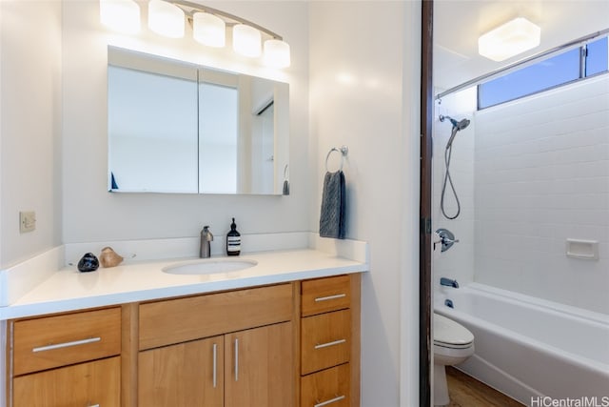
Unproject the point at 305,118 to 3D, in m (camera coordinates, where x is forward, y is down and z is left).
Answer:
(2.01, -0.58, -0.01)

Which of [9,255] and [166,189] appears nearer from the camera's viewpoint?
[9,255]

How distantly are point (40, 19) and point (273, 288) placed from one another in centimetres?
144

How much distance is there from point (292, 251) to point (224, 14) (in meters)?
1.46

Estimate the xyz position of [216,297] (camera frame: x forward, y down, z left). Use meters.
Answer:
(1.16, 0.37, 0.35)

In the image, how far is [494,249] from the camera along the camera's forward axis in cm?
143

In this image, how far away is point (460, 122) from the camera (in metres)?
1.38

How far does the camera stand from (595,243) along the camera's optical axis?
122 cm

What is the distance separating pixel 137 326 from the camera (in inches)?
40.5

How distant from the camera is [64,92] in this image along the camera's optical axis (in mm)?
1358

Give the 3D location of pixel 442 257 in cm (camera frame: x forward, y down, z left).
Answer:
(135, 25, -64)

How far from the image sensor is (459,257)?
1.43m

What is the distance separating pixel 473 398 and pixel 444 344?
230 millimetres

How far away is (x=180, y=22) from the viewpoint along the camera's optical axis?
1.54 metres

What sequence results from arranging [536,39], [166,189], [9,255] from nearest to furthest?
[9,255] < [536,39] < [166,189]

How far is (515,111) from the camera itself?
1.39 m

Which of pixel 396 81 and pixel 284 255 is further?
pixel 284 255

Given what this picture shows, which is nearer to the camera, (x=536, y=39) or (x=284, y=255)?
(x=536, y=39)

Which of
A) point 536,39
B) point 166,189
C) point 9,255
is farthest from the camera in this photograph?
point 166,189

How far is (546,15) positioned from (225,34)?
1.57 metres

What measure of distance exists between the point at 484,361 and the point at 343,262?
0.73m

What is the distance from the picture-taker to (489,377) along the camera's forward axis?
124 cm

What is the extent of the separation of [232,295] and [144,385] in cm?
42
